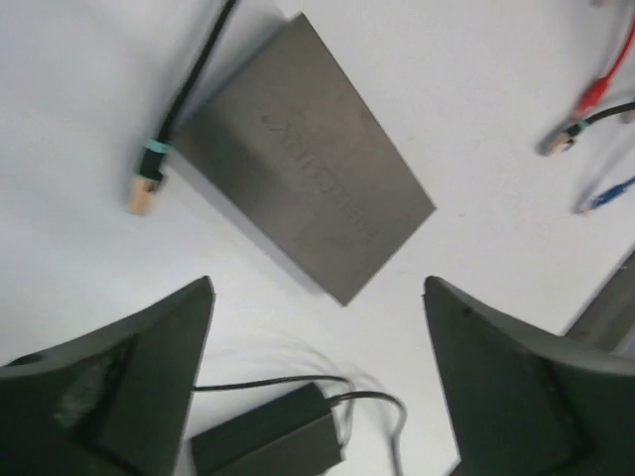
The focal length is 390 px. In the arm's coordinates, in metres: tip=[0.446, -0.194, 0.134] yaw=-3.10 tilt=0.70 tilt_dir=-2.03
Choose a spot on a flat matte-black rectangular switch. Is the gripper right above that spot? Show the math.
Flat matte-black rectangular switch: at (307, 165)
Spot straight below the gripper: (258, 231)
Gap right in the picture ≈ 0.032 m
Gap up in the picture ≈ 0.039 m
Picture right, in the arm's axes = (cos(yaw), sin(yaw)) = (cos(-3.10), sin(-3.10)) = (-0.999, -0.042)
Picture up, in the arm's axes = (-sin(yaw), cos(yaw)) = (0.042, -0.999)
Move = gap right × picture right + gap up × picture up = 0.032 × (-0.999, -0.042) + 0.039 × (0.042, -0.999) = (-0.030, -0.040) m
New position = tip + move = (0.446, -0.194) + (-0.030, -0.040) = (0.416, -0.234) m
Length of the move = √((-0.030)² + (-0.040)²) = 0.050 m
Lined up (within 0.02 m)? 0.050 ≥ 0.02, so no
